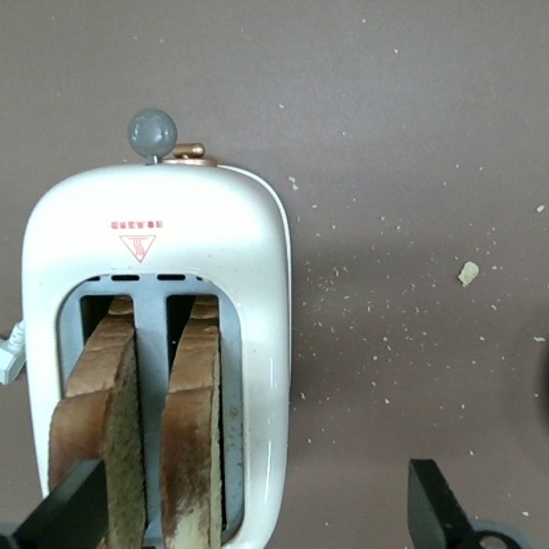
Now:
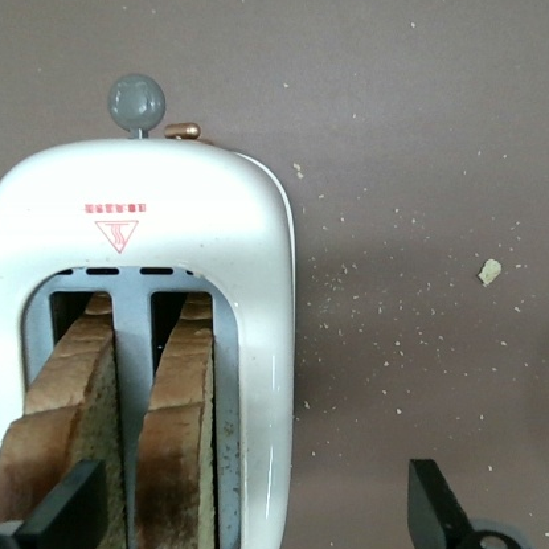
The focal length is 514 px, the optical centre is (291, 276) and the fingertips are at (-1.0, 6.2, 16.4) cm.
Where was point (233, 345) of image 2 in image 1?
[236, 340]
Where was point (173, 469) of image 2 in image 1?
[190, 438]
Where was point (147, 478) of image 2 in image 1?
[170, 444]
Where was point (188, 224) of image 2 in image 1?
[198, 237]
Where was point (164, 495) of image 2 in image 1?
[183, 458]
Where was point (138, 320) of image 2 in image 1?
[155, 319]
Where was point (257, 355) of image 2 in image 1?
[257, 348]
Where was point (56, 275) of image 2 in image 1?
[85, 282]
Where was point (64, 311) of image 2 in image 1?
[90, 312]
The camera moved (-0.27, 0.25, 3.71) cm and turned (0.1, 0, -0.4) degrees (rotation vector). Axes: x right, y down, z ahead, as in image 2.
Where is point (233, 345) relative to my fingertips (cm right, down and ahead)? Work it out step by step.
Same point in image 1: (236, 340)
Lens distortion: small
With the camera's turn undone = (236, 340) rotated by (-0.1, 0, 0.4) degrees = (236, 341)
Disparity in y = 341 - 345 = -4 px, too small to triangulate
Estimated depth ≈ 21.4 cm
Right of the camera = (x - centre x) · depth / focal length = (233 - 291) · 21.4 / 514 = -2.4 cm
Down from the camera = (y - centre y) · depth / focal length = (345 - 276) · 21.4 / 514 = 2.9 cm
From the fingertips = (right, down, depth) - fingertips = (-2.4, 2.9, 21.4) - (-1.0, 6.2, 16.4) = (-1.4, -3.3, 5.0) cm
Is that point where the fingertips would close? no
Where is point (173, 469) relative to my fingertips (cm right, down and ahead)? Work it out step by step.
Same point in image 1: (190, 438)
Lens distortion: small
With the camera's turn undone = (190, 438) rotated by (-0.1, 0, 0.4) degrees = (189, 438)
Disparity in y = 438 - 469 = -31 px
Pixels from centre = 438 - 276 = 162 px
Depth = (focal length · move down - pixels from centre · move ahead) / disparity = (514 · 0.25 - 162 · 3.71) / (-31) = (128.5 - 601.02) / (-31) = -472.52 / (-31) = 15.2 cm
Right of the camera = (x - centre x) · depth / focal length = (173 - 291) · 15.2 / 514 = -3.5 cm
Down from the camera = (y - centre y) · depth / focal length = (469 - 276) · 15.2 / 514 = 5.7 cm
From the fingertips = (right, down, depth) - fingertips = (-3.5, 5.7, 15.2) - (-1.0, 6.2, 16.4) = (-2.5, -0.5, -1.2) cm
Is that point where the fingertips would close? maybe
